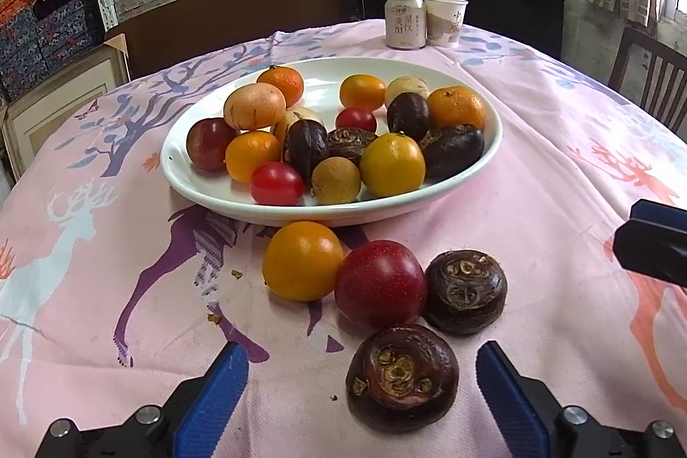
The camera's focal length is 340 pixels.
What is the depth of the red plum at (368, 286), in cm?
14.0
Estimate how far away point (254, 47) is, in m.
0.50
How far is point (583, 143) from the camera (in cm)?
25.6
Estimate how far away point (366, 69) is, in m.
0.31
